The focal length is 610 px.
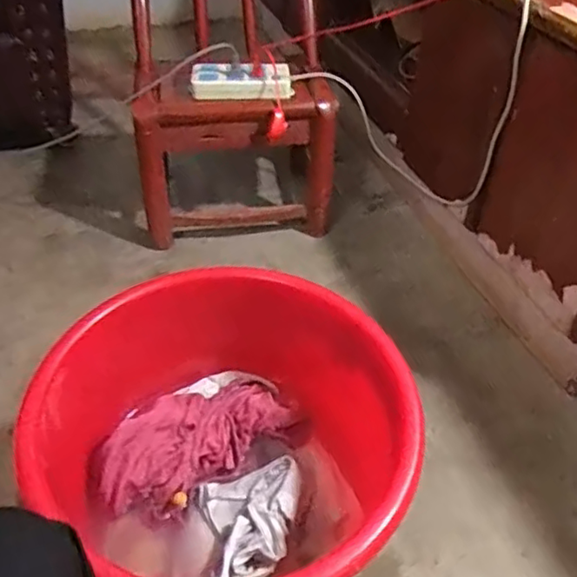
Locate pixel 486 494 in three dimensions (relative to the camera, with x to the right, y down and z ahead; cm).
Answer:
(28.2, 29.1, 88.8)

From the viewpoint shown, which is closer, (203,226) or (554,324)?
(554,324)

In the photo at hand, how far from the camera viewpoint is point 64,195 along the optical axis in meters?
1.308

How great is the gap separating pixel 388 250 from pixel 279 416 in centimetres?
65.0

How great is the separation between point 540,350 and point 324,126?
57.1cm

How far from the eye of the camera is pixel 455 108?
1.381m

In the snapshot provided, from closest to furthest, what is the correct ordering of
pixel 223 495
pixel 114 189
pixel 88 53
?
pixel 223 495 → pixel 114 189 → pixel 88 53

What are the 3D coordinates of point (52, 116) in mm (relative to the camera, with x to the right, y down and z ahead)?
(-513, -377, 1329)

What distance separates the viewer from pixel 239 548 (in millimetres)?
622

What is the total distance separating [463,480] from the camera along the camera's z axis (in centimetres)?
89.9

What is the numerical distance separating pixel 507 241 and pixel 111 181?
30.53 inches

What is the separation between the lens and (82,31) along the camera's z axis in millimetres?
1853

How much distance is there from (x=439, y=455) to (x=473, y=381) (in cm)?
18.0

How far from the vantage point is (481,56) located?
124.7 cm

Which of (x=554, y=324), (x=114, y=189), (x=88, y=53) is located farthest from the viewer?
(x=88, y=53)

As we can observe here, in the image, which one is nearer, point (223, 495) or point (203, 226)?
point (223, 495)

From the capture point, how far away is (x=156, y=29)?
191.7cm

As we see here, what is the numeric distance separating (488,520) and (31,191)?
1076 millimetres

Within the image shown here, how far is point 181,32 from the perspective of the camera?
199.8 cm

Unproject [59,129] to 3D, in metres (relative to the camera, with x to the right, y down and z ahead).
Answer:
(-0.524, -0.365, 1.402)

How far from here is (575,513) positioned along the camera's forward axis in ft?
2.849

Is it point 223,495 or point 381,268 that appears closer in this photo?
point 223,495

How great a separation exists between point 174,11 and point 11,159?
29.79 inches
